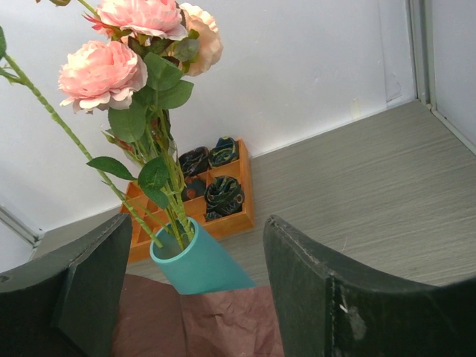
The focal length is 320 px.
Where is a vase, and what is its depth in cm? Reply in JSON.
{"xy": [201, 271], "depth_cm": 38.4}
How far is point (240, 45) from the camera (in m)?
0.67
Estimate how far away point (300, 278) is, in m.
0.10
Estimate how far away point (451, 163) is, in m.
0.53
